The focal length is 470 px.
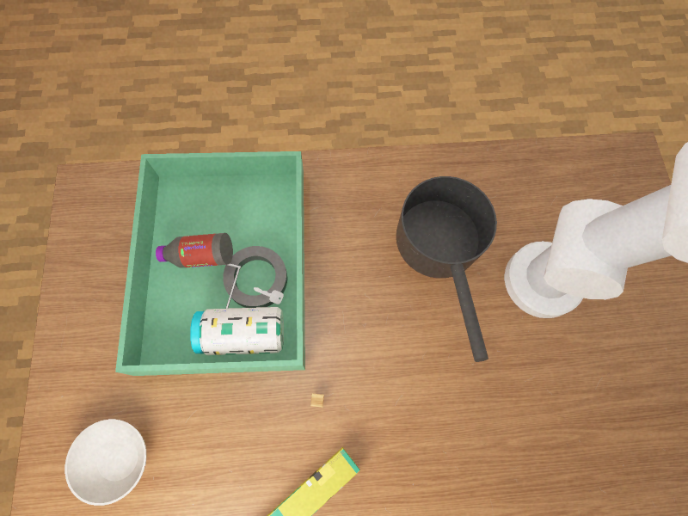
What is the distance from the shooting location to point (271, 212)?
3.032 ft

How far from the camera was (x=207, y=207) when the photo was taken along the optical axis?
92.4cm

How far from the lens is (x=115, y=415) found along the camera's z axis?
2.618ft

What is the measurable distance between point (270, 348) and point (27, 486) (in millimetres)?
450

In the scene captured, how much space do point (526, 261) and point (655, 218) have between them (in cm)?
31.2

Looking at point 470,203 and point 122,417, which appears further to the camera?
point 470,203

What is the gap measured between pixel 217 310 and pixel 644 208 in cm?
64.6

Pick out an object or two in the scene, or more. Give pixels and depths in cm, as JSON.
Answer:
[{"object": "bottle", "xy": [197, 250], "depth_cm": 81.8}, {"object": "jar", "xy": [237, 331], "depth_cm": 76.8}, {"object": "key", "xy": [273, 295], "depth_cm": 84.0}]

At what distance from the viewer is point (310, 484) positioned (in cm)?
73.8

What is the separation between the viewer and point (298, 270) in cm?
81.1

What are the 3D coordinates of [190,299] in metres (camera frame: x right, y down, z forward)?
(-0.284, 0.077, 0.863)

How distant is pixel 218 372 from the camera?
82.1 centimetres

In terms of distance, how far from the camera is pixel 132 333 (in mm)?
797

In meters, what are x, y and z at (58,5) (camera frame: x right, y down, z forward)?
(-1.288, -1.141, 2.109)

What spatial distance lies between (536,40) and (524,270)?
168.6 centimetres

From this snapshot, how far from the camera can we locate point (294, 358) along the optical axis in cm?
83.3

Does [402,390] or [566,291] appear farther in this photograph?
[402,390]
